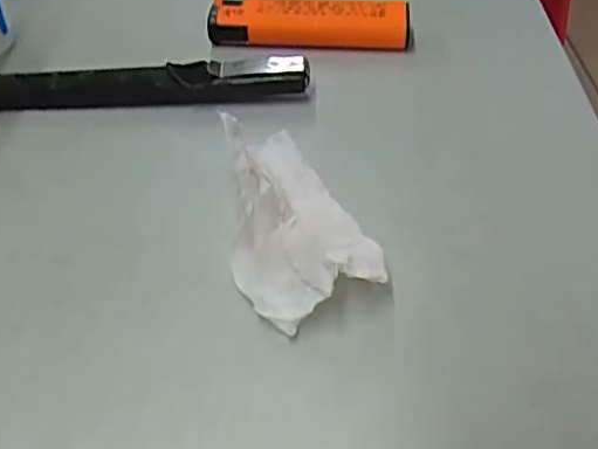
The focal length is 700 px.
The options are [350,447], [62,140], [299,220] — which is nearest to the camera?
[350,447]

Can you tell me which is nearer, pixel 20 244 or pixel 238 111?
pixel 20 244

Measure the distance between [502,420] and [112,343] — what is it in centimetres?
10.0

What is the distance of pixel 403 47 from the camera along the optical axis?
0.913ft

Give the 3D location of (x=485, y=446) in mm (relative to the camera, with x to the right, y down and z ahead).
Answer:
(44, 53, 161)

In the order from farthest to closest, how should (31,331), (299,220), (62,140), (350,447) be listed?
1. (62,140)
2. (299,220)
3. (31,331)
4. (350,447)

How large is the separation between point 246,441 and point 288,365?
22 mm

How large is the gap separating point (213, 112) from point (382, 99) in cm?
6.3

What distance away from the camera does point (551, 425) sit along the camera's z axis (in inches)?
6.43

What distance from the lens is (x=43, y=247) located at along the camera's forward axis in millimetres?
211

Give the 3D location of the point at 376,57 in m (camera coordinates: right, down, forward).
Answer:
(0.031, -0.066, 0.278)

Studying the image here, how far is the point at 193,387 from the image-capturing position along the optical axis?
0.565 feet

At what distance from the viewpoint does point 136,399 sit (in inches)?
6.69

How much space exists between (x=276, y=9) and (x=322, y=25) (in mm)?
19

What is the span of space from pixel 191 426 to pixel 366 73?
16.0cm

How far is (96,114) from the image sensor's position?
25.3cm

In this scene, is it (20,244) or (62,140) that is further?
(62,140)

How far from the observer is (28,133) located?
0.809ft

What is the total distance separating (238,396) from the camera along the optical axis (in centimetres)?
17.0

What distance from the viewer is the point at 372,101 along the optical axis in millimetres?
264

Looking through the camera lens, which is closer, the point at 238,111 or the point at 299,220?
the point at 299,220

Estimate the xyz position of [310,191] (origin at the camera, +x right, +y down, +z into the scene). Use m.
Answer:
(0.004, -0.010, 0.219)

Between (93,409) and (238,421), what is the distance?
0.034 m
